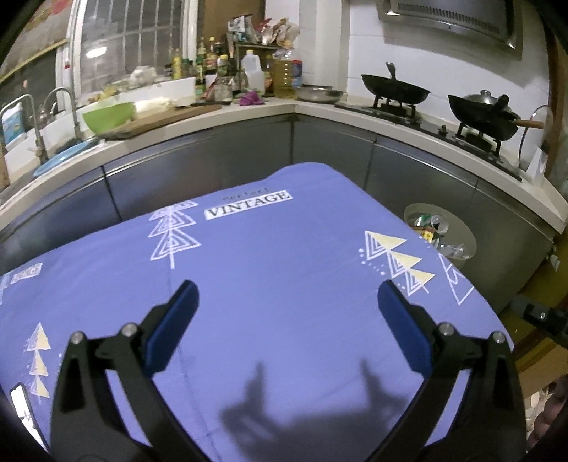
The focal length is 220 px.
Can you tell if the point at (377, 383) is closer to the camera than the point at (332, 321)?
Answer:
yes
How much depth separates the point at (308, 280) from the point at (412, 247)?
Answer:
about 4.6 cm
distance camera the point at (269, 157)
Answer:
about 87.8 cm
